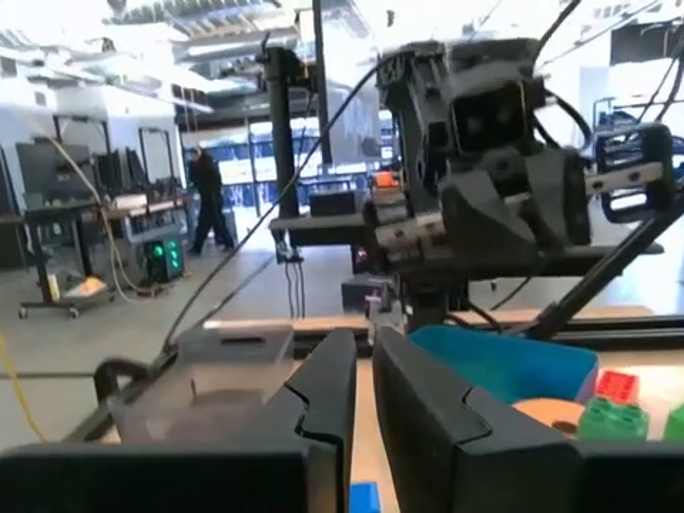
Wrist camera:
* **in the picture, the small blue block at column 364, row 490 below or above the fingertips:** below
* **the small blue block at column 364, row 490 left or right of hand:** right
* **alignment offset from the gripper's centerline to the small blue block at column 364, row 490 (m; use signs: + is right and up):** (0.02, -0.21)
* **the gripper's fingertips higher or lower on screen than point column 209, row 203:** lower
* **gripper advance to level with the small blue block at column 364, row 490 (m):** 0.16
